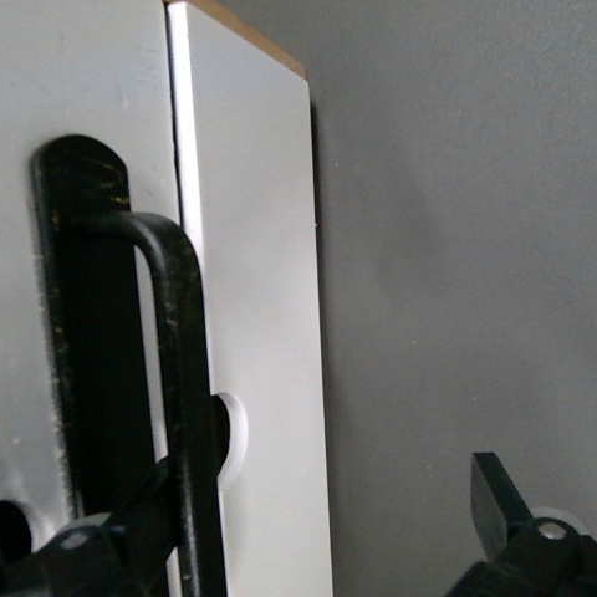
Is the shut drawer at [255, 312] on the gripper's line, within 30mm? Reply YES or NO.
NO
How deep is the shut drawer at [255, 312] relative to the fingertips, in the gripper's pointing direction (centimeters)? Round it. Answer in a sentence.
The gripper's remaining advance to be level with the shut drawer at [255, 312] is 5cm.
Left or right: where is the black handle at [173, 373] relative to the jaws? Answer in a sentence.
Compared with the jaws, the black handle at [173, 373] is off to the left.
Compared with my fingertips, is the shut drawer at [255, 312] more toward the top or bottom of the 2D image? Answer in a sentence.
The shut drawer at [255, 312] is closer to the top edge than the fingertips.
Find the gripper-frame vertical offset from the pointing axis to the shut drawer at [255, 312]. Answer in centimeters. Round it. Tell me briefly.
Move the gripper 5cm up.
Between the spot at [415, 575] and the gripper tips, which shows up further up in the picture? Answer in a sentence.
In the picture, the gripper tips appear further up.
